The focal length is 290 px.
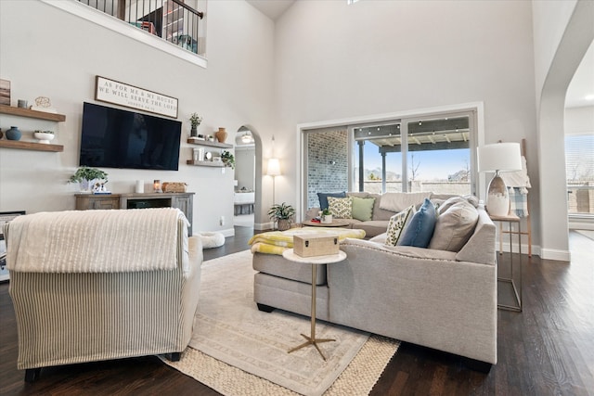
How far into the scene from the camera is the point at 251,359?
1621mm

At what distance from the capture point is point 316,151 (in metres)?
6.49

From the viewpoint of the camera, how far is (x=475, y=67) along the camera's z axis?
4.59 m

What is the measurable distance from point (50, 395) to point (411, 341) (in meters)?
1.87

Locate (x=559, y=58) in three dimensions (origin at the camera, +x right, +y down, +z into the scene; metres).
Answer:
(2.61, -1.39, 2.84)

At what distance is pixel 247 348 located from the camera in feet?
5.69

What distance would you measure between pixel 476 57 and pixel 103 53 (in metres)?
5.59

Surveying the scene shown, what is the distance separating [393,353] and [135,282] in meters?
1.51

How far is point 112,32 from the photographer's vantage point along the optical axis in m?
4.03

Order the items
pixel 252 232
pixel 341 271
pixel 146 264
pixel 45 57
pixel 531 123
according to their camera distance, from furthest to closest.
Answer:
pixel 252 232
pixel 531 123
pixel 45 57
pixel 341 271
pixel 146 264

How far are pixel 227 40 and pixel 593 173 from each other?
8615mm

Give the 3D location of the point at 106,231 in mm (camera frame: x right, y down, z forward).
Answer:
(-935, 164, 1398)

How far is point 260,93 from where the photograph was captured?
6551 mm

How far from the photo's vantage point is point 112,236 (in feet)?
4.61

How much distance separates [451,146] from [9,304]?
5971 millimetres

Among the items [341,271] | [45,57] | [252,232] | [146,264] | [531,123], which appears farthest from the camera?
[252,232]

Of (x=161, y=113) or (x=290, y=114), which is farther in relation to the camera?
(x=290, y=114)

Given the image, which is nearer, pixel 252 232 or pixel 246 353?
pixel 246 353

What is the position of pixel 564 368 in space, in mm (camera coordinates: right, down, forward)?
(1472, 939, 1568)

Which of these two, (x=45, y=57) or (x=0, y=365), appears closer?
(x=0, y=365)

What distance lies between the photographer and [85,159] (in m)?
3.71

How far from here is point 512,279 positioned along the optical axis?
9.86 feet

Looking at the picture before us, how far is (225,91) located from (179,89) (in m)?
1.07
